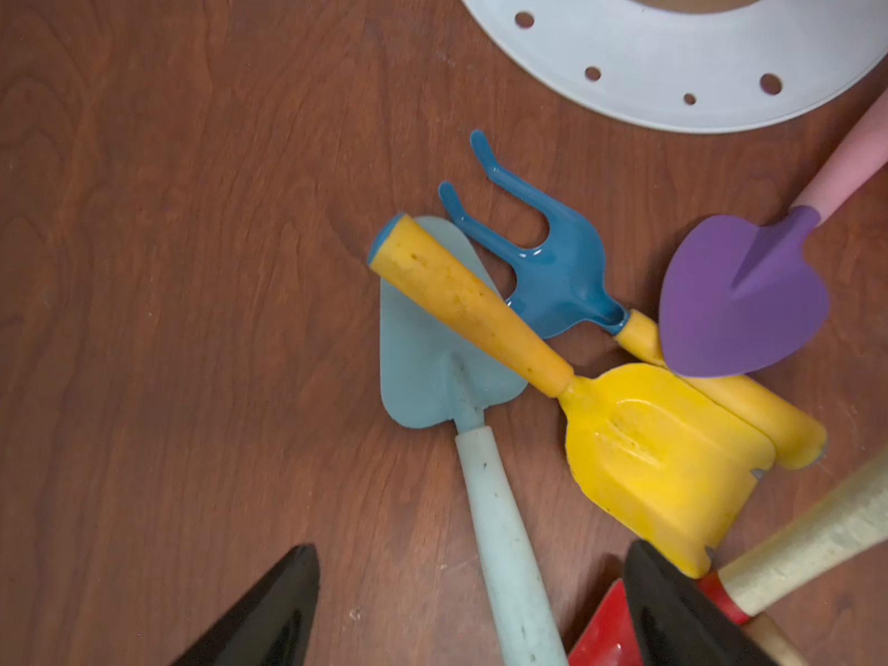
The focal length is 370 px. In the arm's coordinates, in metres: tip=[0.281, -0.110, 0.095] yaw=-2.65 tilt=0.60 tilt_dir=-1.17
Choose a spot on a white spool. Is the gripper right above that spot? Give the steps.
White spool: at (661, 56)
Going straight down, the gripper lands at: (464, 486)
Offset right in the image ≈ 0.109 m
Offset up in the image ≈ 0.212 m
Image right, in the arm's axes = (cos(yaw), sin(yaw)) = (cos(-2.65), sin(-2.65)) = (-0.882, -0.472)
Image up, in the arm's axes = (-sin(yaw), cos(yaw)) = (0.472, -0.882)
Move = offset right × image right + offset up × image up = 0.109 × (-0.882, -0.472) + 0.212 × (0.472, -0.882) = (0.004, -0.238) m
Target = tip + move = (0.281, -0.110) + (0.004, -0.238) = (0.285, -0.348) m
Distance to move = √(0.004² + (-0.238)²) = 0.238 m
Lined up (within 0.02 m)? 0.238 ≥ 0.02, so no
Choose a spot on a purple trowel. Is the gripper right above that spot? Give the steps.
Purple trowel: at (742, 301)
Going straight down, the gripper lands at: (464, 486)
Offset right in the image ≈ 0.139 m
Offset up in the image ≈ 0.081 m
Image right, in the arm's axes = (cos(yaw), sin(yaw)) = (cos(-2.65), sin(-2.65)) = (-0.882, -0.472)
Image up, in the arm's axes = (-sin(yaw), cos(yaw)) = (0.472, -0.882)
Move = offset right × image right + offset up × image up = 0.139 × (-0.882, -0.472) + 0.081 × (0.472, -0.882) = (-0.084, -0.137) m
Target = tip + move = (0.281, -0.110) + (-0.084, -0.137) = (0.197, -0.247) m
Distance to move = √((-0.084)² + (-0.137)²) = 0.161 m
Lined up (within 0.02 m)? 0.161 ≥ 0.02, so no
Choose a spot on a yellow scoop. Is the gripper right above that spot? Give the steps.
Yellow scoop: at (665, 456)
Going straight down, the gripper lands at: (464, 486)
Offset right in the image ≈ 0.097 m
Offset up in the image ≈ 0.010 m
Image right, in the arm's axes = (cos(yaw), sin(yaw)) = (cos(-2.65), sin(-2.65)) = (-0.882, -0.472)
Image up, in the arm's axes = (-sin(yaw), cos(yaw)) = (0.472, -0.882)
Move = offset right × image right + offset up × image up = 0.097 × (-0.882, -0.472) + 0.010 × (0.472, -0.882) = (-0.081, -0.055) m
Target = tip + move = (0.281, -0.110) + (-0.081, -0.055) = (0.200, -0.165) m
Distance to move = √((-0.081)² + (-0.055)²) = 0.098 m
Lined up (within 0.02 m)? 0.098 ≥ 0.02, so no
